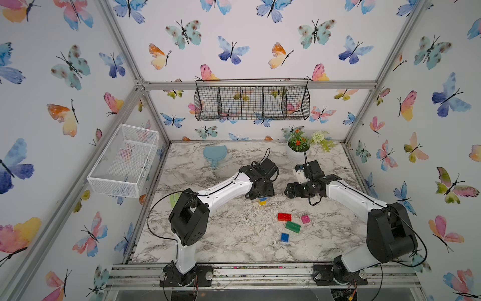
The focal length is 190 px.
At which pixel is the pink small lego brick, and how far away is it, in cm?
(305, 219), 88.6 cm
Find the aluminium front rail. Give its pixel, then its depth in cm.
(407, 276), 76.3 cm
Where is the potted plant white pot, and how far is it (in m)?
(298, 145), 1.016 m
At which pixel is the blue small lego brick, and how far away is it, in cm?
(284, 237), 83.7 cm
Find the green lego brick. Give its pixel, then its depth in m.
(294, 227), 0.864 m
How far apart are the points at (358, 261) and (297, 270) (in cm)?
28.6
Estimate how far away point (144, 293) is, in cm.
71.9
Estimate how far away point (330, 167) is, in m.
1.106
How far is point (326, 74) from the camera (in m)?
0.939
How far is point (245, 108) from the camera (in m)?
1.032
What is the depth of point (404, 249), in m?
0.451
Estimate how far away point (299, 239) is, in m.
0.848
